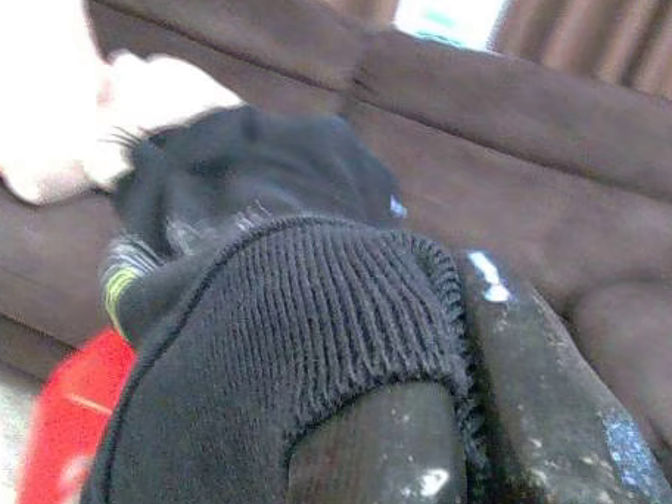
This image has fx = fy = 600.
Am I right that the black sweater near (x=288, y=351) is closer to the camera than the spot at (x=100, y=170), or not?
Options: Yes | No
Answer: Yes
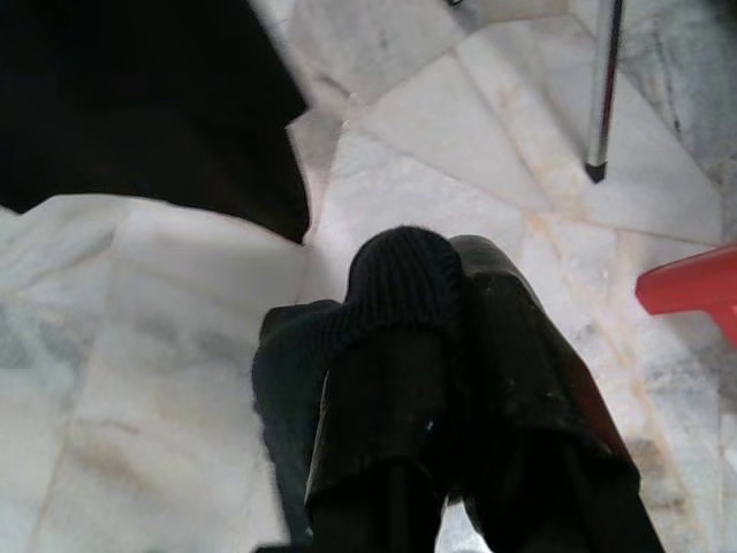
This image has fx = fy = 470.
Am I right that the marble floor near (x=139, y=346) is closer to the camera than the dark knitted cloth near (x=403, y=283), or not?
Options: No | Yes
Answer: No
